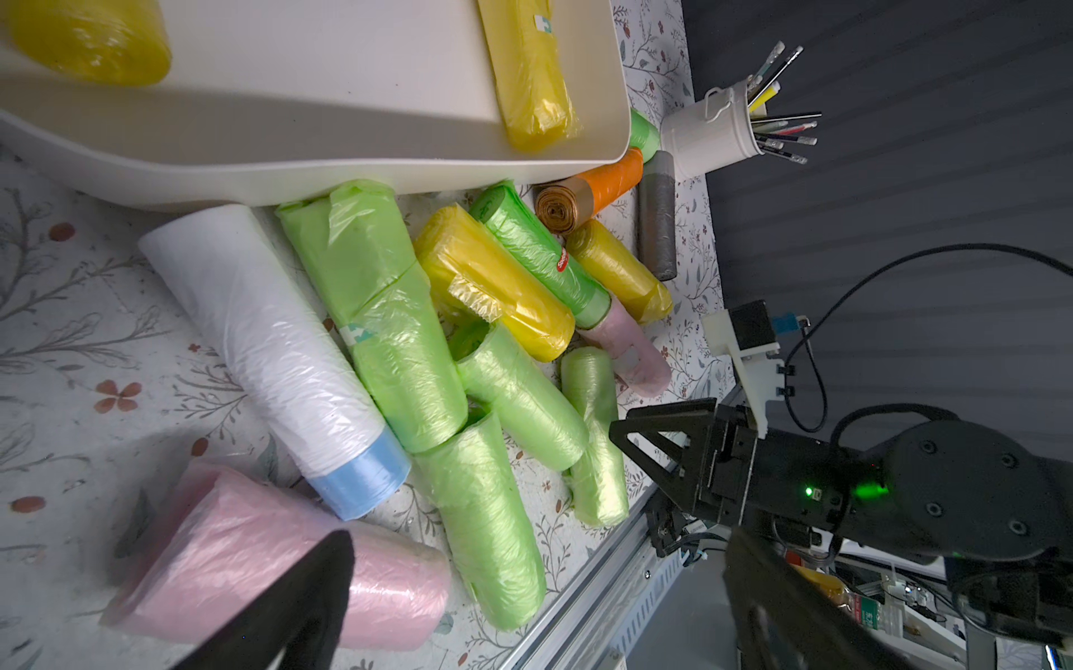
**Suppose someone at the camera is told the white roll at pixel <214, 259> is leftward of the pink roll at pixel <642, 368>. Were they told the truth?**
yes

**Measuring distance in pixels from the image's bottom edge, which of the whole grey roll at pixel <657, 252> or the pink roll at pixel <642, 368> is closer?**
the pink roll

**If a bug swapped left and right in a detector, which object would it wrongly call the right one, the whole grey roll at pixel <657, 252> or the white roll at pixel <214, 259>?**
the white roll

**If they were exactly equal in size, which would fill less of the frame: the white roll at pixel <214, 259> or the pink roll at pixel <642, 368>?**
the pink roll

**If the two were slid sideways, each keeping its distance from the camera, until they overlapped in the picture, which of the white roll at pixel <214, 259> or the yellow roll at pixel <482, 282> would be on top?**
the white roll

